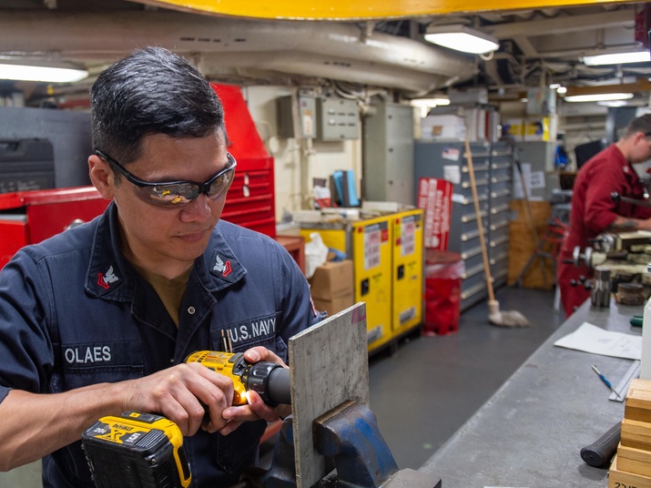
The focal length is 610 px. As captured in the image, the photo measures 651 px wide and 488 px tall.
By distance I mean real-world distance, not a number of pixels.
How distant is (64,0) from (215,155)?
2.47m

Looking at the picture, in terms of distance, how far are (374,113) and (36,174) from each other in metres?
3.48

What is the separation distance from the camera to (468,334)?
5154 mm

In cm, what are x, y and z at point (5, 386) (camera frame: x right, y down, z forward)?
(-52, 23, 95)

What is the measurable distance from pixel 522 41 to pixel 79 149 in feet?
14.0

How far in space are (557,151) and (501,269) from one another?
277 cm

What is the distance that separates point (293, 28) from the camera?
3.23 m

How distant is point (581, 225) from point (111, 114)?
3357mm

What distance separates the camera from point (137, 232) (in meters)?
1.06

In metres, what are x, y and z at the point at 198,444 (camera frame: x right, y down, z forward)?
(-0.24, 0.38, 1.12)

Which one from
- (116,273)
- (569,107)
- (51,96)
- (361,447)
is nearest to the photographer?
(361,447)

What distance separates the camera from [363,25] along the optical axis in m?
3.82

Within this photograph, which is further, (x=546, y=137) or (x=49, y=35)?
(x=546, y=137)

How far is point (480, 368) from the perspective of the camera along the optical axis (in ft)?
14.2

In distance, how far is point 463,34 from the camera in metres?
3.53

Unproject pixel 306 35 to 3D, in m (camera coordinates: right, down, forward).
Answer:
(-0.11, -1.14, 3.35)

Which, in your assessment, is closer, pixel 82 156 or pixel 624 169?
pixel 82 156

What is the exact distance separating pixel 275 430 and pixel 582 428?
5.87 ft

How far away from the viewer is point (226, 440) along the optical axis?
45.3 inches

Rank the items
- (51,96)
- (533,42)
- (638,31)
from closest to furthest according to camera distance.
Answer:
(638,31) → (51,96) → (533,42)

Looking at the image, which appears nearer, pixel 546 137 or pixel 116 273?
pixel 116 273

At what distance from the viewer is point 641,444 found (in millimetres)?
1223

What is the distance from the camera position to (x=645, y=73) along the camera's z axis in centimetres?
688
